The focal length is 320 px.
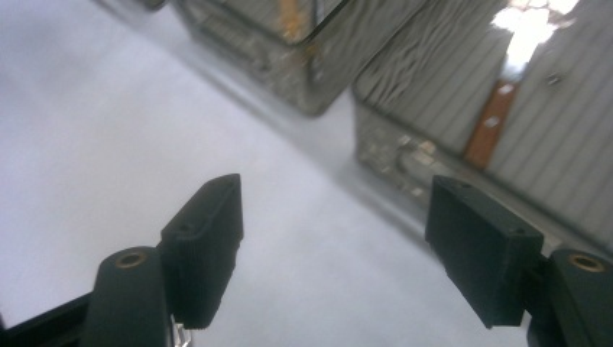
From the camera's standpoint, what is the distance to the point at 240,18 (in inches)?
6.85

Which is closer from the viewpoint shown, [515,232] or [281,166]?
[515,232]

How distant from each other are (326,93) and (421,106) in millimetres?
68

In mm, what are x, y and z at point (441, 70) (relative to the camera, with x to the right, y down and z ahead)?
(99, -75, 228)

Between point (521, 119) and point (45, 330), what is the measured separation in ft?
0.83

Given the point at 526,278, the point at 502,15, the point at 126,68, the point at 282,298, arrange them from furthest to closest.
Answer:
the point at 126,68, the point at 502,15, the point at 282,298, the point at 526,278

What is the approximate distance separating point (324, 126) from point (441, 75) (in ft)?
0.30

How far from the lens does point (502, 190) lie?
122 mm

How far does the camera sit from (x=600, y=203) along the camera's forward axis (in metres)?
0.18

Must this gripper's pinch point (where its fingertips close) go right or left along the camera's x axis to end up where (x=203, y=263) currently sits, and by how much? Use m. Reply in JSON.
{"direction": "left", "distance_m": 0.031}

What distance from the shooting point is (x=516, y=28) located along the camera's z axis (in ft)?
0.76

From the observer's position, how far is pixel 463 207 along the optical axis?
8.0cm

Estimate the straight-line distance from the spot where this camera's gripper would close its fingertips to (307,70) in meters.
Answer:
0.10

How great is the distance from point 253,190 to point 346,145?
72mm

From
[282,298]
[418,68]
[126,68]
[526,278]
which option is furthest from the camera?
[126,68]

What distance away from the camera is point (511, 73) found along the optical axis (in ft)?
0.72

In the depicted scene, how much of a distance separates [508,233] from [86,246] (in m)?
0.26

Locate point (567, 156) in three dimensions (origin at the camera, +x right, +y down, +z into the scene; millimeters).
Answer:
(165, -11, 196)

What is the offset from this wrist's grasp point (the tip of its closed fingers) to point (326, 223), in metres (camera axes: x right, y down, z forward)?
(0.004, 0.026, 0.092)

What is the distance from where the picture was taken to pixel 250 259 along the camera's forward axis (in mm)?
203

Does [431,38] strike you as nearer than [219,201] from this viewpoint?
No

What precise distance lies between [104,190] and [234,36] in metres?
0.15

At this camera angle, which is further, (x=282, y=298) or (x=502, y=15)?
(x=502, y=15)

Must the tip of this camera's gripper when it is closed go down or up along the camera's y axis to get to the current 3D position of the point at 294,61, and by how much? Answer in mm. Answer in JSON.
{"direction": "up", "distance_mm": 68}

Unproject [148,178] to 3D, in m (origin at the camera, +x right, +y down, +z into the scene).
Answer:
(-0.119, 0.004, 0.235)

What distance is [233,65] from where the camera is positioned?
0.26 meters

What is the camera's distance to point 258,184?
0.22 metres
